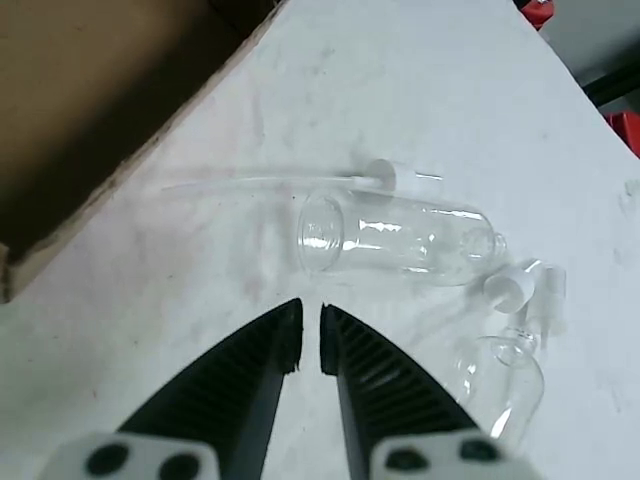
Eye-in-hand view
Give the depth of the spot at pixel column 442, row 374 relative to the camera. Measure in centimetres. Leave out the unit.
22.9

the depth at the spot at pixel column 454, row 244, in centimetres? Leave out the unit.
25.9

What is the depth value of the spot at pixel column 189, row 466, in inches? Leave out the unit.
2.8

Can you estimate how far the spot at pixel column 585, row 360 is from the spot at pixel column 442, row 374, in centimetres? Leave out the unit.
14.2

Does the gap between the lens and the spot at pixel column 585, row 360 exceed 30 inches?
No.

